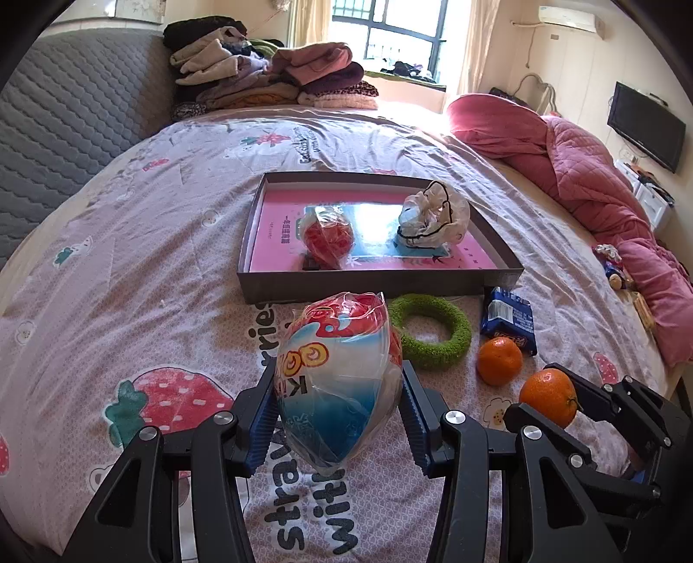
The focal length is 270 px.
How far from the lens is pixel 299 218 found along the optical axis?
0.323 m

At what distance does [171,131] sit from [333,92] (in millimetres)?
728

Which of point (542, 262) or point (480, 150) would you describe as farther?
point (480, 150)

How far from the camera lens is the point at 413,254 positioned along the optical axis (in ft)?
0.958

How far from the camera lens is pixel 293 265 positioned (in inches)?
10.26

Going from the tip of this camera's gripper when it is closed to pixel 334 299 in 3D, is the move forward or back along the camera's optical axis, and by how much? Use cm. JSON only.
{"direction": "back", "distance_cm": 2.4}

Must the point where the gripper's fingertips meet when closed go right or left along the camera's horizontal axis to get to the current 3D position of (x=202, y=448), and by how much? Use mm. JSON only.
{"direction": "left", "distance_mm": 40}

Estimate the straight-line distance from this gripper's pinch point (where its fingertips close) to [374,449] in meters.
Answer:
0.072

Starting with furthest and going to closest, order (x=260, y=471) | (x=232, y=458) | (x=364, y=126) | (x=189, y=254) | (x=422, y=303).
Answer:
1. (x=364, y=126)
2. (x=189, y=254)
3. (x=422, y=303)
4. (x=260, y=471)
5. (x=232, y=458)

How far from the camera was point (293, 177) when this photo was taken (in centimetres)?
36.3

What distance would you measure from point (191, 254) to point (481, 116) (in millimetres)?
951

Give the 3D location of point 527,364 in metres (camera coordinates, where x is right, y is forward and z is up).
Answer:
(0.177, 0.205, -0.064)

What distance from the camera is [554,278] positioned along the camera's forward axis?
29.8 centimetres

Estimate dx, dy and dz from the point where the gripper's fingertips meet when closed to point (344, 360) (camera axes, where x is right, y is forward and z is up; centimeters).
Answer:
(0.1, -4.9, 1.5)

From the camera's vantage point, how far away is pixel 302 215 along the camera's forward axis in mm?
328

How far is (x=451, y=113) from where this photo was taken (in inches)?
29.51

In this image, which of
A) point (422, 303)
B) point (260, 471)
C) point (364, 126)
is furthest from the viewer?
point (364, 126)

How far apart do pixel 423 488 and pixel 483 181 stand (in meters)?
0.619

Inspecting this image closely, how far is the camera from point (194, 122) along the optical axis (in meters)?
0.666

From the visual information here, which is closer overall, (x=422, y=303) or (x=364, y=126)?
(x=422, y=303)

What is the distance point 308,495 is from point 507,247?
32.6cm

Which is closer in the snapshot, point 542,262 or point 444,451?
point 444,451

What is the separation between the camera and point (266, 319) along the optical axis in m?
0.215

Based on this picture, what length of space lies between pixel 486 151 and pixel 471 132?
0.276 feet

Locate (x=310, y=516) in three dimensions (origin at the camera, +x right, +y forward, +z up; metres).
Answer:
(-0.019, 0.119, -0.131)

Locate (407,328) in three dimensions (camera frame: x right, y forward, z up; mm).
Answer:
(54, 218, -26)

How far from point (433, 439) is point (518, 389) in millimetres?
175
